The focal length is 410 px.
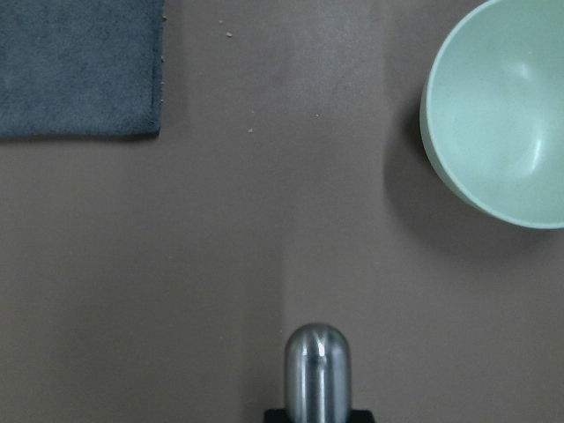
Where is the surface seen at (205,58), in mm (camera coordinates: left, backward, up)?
(53, -278, 104)

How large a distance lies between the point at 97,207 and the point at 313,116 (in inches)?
6.23

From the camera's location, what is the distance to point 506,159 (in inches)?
11.00

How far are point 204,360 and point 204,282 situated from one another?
0.171ft

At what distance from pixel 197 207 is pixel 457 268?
18.3cm

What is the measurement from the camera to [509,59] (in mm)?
275

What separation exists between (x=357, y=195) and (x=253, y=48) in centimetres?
12.3

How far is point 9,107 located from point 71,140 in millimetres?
41

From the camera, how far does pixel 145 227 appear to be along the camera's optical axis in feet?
0.900

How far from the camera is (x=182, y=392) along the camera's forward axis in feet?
0.892

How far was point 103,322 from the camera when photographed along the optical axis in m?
0.272

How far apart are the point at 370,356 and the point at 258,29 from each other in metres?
0.236

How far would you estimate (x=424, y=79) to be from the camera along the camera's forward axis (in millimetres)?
283

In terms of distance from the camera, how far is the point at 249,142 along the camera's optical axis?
27.8cm

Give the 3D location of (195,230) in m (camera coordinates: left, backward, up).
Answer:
(0.059, -0.275, -0.014)

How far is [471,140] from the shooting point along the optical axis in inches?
10.99

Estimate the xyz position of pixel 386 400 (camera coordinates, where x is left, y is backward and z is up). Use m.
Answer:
(-0.070, -0.275, -0.128)

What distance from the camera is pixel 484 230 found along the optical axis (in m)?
0.281
